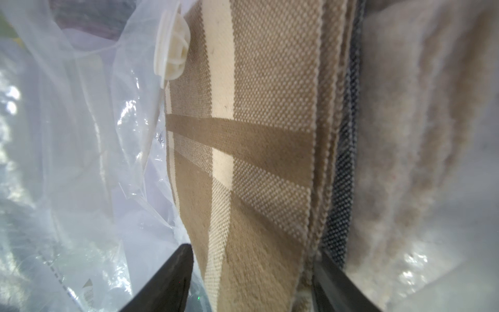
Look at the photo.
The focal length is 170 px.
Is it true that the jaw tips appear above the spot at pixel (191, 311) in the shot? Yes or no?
yes

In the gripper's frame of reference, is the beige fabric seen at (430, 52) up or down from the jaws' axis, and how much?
3.5 in up

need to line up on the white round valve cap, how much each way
2.2 in left, 4.1 in up

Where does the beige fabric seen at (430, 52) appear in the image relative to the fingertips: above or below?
above

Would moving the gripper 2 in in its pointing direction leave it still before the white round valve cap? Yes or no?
yes

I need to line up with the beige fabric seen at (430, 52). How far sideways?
2.6 in right

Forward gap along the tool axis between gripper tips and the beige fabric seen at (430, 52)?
about 0.3 in

